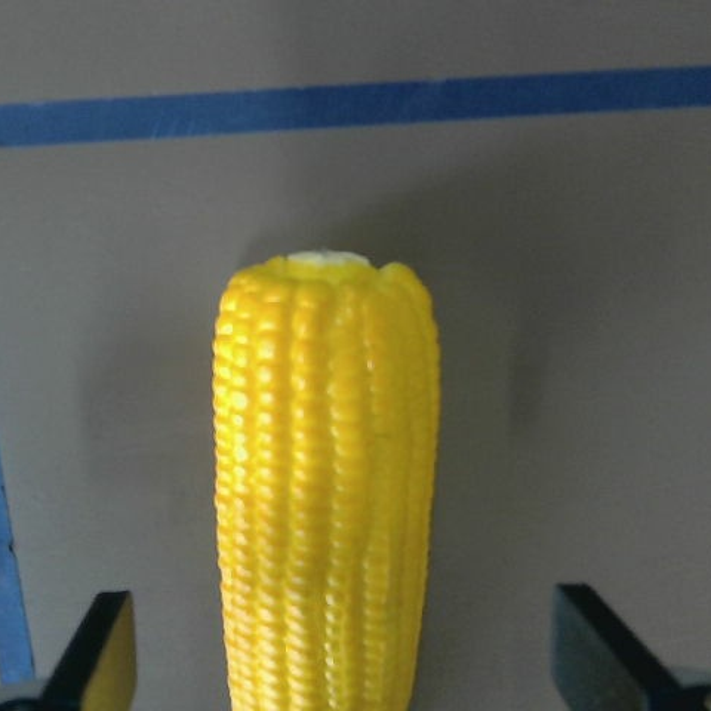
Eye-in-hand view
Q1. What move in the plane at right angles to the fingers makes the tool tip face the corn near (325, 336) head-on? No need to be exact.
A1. 0.00m to the left, 0.06m up

